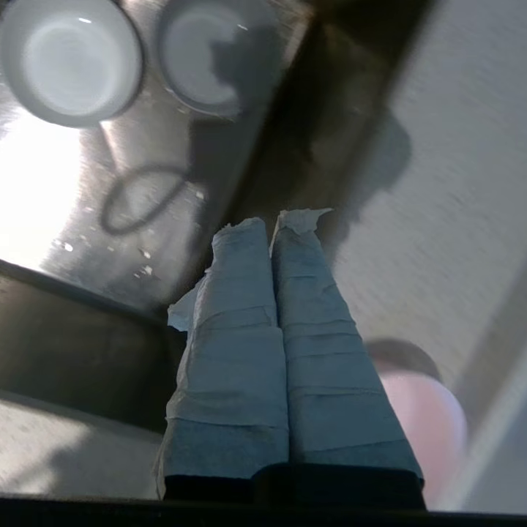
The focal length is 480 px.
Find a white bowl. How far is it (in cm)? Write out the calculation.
Location: (68, 39)
Edge pixels: (1, 63), (141, 63)
Apparent span = 141 − 1 = 140 px
Real span ≈ 13.1 cm
Distance = focal length × real span ÷ apparent span = 480 × 13.1 ÷ 140 = 44.9 cm
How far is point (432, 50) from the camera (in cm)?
30.9
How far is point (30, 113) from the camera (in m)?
0.465
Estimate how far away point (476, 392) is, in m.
0.372
